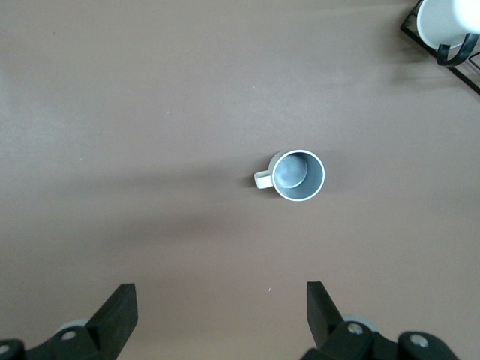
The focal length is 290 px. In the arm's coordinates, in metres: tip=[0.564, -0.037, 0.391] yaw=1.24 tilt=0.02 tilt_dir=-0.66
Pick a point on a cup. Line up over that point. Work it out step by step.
Cup: pixel (295, 172)
Where the gripper would land: (235, 184)
Gap right in the picture ~ 0.114 m
Gap up in the picture ~ 0.021 m
Picture right, in the arm's axes = (cos(yaw), sin(yaw)) = (cos(1.24), sin(1.24)) = (0.325, 0.946)
Picture up, in the arm's axes = (-sin(yaw), cos(yaw)) = (-0.946, 0.325)
Move = gap right * picture right + gap up * picture up = 0.114 * (0.325, 0.946) + 0.021 * (-0.946, 0.325) = (0.017, 0.115) m
Goal = tip + move = (0.564, -0.037) + (0.017, 0.115) = (0.581, 0.078) m
Distance to move = sqrt(0.017**2 + 0.115**2) = 0.116 m
Already lined up (within 0.02 m)? 0.116 >= 0.02, so no
